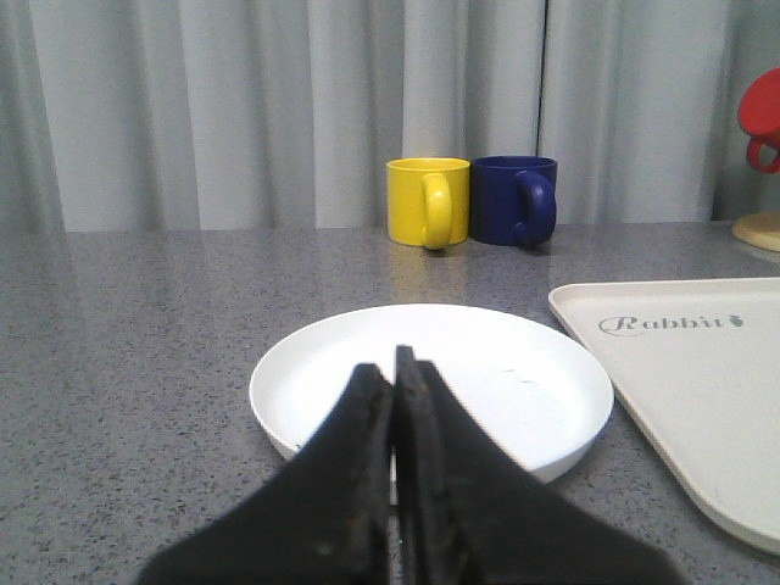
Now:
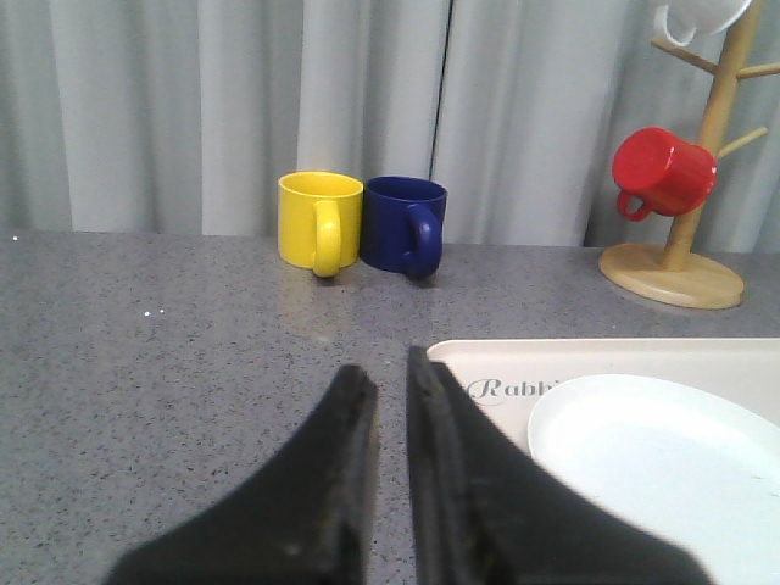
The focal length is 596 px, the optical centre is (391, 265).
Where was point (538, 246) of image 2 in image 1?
[659, 224]
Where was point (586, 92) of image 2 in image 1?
[699, 53]
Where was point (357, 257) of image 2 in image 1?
[467, 236]
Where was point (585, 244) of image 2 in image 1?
[713, 218]
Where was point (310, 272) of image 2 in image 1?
[421, 248]
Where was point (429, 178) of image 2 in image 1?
[536, 156]
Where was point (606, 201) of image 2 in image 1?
[732, 172]
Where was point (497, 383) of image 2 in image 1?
[633, 319]
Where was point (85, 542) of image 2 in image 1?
[222, 428]
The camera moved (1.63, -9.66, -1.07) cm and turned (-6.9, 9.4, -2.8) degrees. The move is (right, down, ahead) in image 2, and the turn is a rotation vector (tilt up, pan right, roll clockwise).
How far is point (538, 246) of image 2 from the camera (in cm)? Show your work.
Same point in image 1: (659, 224)
Lens distortion: small
Without the rotation = (659, 224) rotated by (6.9, -9.4, 2.8) degrees = (555, 166)
Shift in y = 166 - 246 = -80 px
Pixels from centre = 166 - 265 = -99 px
Depth = (focal length * move down - pixels from centre * move ahead) / shift = (596 * (-9.66) - (-99) * (-1.07)) / (-80) = (-5757.36 - 105.93) / (-80) = -5863.29 / (-80) = 73.3 cm
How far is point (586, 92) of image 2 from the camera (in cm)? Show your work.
Same point in image 1: (699, 53)
Lens distortion: small
Without the rotation = (699, 53) rotated by (6.9, -9.4, 2.8) degrees = (606, -1)
Shift in y = -1 - 92 = -93 px
Pixels from centre = -1 - 265 = -266 px
Depth = (focal length * move down - pixels from centre * move ahead) / shift = (596 * (-9.66) - (-266) * (-1.07)) / (-93) = (-5757.36 - 284.62) / (-93) = -6041.98 / (-93) = 65.0 cm
